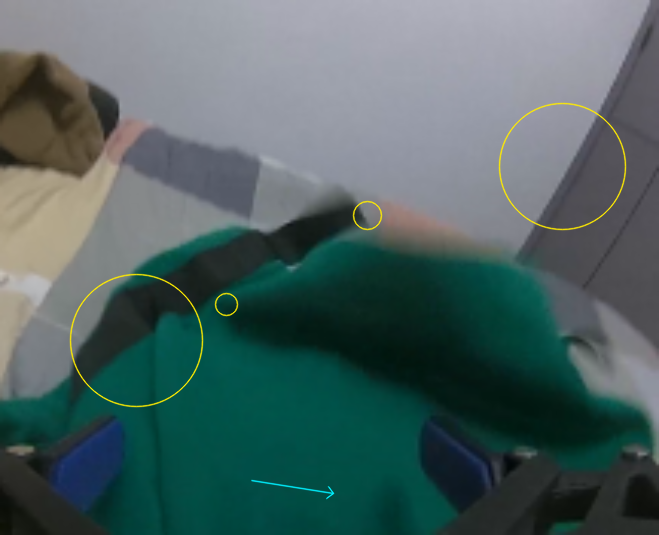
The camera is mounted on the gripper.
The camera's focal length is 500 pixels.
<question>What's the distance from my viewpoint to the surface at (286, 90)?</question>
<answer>4.9 ft</answer>
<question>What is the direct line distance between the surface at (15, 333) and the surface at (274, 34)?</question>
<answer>4.4 ft</answer>
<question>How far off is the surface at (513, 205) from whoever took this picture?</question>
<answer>5.9 ft</answer>
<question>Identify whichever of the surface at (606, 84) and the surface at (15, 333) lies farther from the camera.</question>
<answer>The surface at (606, 84)</answer>
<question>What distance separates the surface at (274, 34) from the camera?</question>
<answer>4.6 ft</answer>
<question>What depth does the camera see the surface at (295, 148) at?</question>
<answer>5.3 ft</answer>
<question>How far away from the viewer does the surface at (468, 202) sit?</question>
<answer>5.8 ft</answer>
